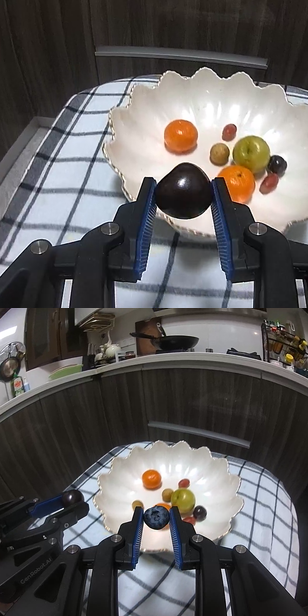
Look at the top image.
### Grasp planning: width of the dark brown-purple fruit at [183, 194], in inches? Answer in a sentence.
The physical width of the dark brown-purple fruit at [183, 194] comes out to 1.1 in.

